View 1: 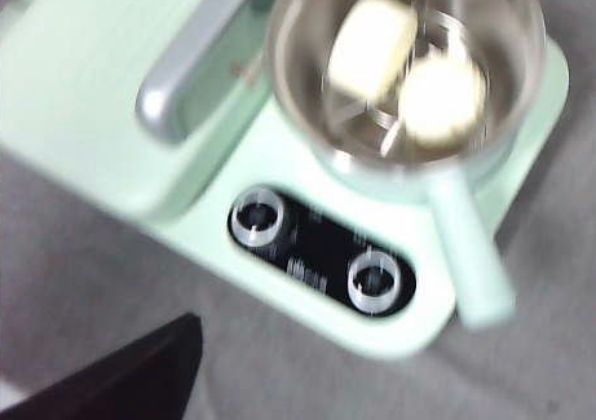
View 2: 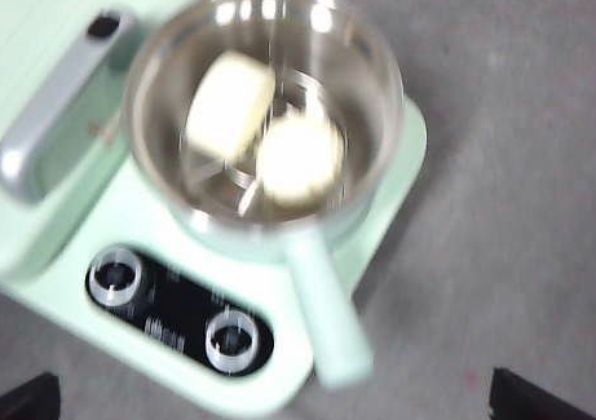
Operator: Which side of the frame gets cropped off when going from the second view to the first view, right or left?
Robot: right
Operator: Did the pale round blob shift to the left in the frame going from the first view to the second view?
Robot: yes
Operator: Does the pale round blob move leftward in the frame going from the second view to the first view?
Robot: no
